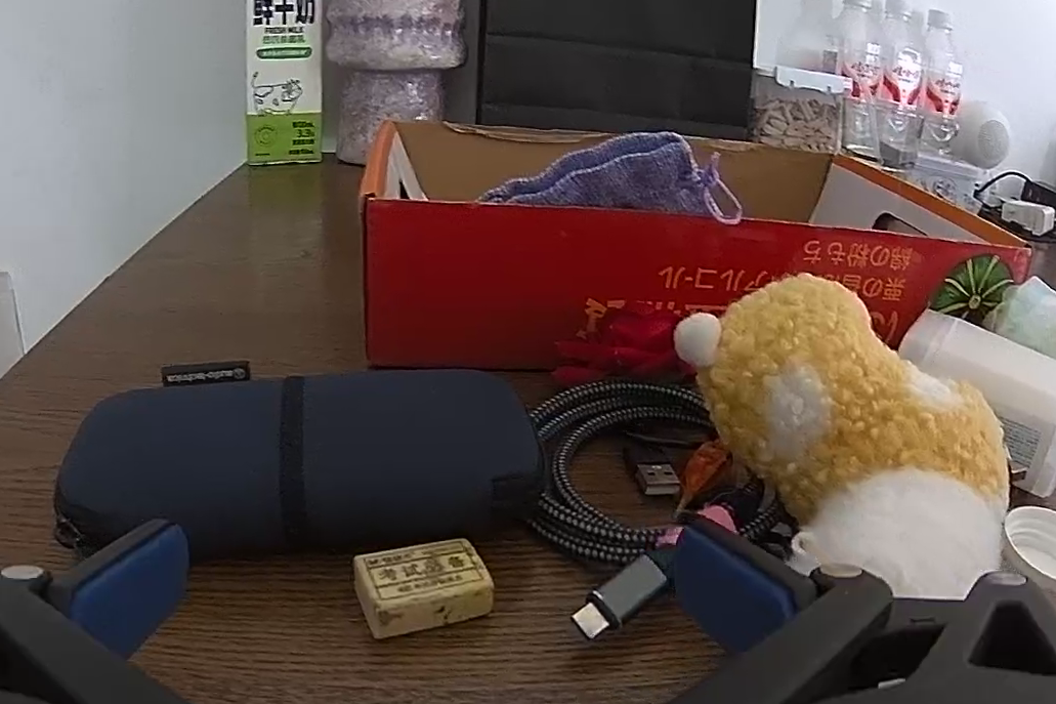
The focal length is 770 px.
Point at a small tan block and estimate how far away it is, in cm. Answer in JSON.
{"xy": [423, 587], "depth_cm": 18.3}
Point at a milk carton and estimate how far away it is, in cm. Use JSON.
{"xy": [286, 45], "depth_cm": 67.6}
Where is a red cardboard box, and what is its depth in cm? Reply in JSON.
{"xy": [644, 287], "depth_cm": 29.9}
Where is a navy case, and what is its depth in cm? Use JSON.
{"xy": [297, 460], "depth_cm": 20.1}
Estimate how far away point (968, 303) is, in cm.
30.4
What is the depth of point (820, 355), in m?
0.182
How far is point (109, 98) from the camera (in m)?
0.790
